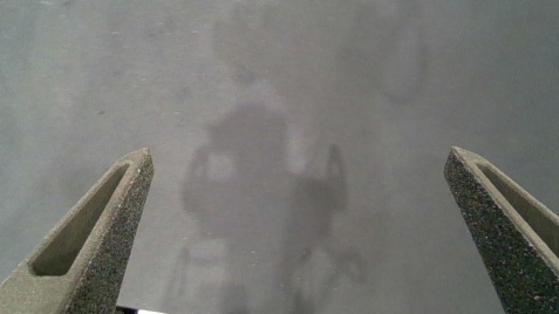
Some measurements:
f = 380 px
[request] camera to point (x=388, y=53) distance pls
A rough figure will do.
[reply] 12 inches
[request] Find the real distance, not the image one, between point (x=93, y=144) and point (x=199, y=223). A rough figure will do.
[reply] 4 inches
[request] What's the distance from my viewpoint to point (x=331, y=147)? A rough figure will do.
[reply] 12 inches
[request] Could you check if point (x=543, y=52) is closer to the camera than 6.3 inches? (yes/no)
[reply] No
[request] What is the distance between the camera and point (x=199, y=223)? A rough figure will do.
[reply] 12 inches
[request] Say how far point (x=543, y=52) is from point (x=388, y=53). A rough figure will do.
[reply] 5 inches
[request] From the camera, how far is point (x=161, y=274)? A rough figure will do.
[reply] 12 inches
